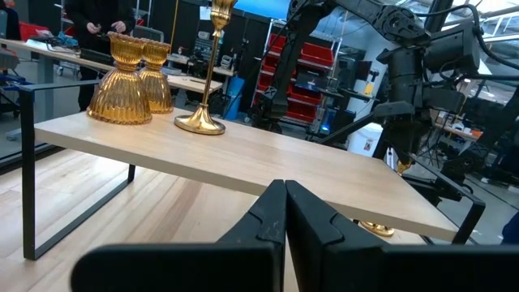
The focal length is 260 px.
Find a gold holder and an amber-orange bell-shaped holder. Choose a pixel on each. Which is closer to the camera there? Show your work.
Gold holder: at (157, 90), depth ≈ 35.7 cm
Amber-orange bell-shaped holder: at (119, 104), depth ≈ 28.6 cm
Depths: 28.6 < 35.7
Answer: amber-orange bell-shaped holder
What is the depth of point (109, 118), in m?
0.280
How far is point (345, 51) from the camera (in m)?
3.871
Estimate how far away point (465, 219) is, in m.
0.237
